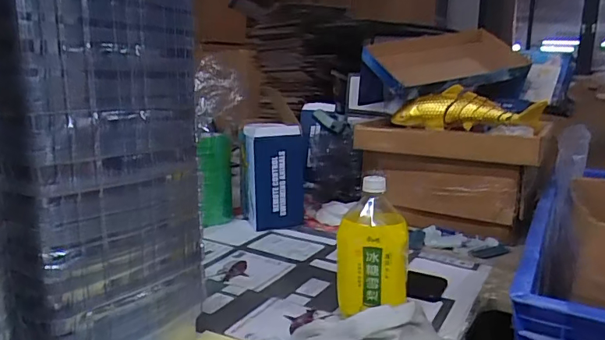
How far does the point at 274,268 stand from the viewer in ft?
2.733

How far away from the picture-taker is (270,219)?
101.7 centimetres

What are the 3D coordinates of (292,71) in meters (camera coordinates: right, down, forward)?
(-0.028, -0.283, 1.340)

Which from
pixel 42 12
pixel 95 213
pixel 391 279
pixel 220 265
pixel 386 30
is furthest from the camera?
pixel 386 30

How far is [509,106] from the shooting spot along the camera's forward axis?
120.7 cm

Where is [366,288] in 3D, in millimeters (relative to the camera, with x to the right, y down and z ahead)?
(85, 159, 627)

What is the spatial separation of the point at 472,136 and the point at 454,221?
19.8cm

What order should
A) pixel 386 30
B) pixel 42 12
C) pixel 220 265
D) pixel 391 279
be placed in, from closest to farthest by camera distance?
pixel 42 12 < pixel 391 279 < pixel 220 265 < pixel 386 30

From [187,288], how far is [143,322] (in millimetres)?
71

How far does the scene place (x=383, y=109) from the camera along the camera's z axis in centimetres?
125.9

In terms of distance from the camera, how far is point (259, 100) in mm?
1435

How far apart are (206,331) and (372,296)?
228 mm

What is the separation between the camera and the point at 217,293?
0.738 meters

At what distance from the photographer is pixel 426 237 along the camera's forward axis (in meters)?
0.989

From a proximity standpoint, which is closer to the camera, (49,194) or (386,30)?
(49,194)

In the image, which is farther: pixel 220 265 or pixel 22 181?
pixel 220 265

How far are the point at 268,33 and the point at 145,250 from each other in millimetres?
959

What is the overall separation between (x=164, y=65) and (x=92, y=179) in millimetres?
136

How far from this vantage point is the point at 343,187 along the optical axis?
1.222 m

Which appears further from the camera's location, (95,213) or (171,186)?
(171,186)

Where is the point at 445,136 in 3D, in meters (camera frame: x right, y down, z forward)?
(0.294, -0.068, 0.961)

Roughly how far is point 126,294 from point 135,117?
0.594 feet

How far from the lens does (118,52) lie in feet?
1.428
